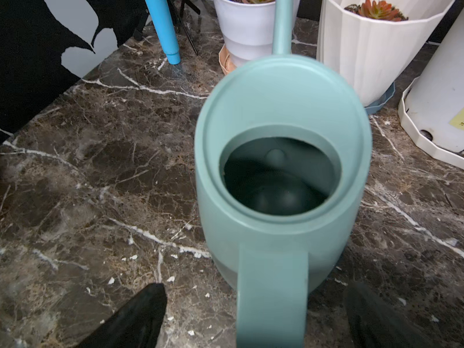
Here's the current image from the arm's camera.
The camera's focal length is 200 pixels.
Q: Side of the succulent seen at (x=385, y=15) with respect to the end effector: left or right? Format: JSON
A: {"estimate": "right"}
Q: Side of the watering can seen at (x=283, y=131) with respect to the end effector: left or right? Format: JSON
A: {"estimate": "right"}
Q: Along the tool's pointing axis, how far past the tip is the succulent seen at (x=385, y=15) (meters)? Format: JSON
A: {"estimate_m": 0.243}
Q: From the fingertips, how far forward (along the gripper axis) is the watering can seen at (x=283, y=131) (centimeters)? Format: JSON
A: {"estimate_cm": 3.1}
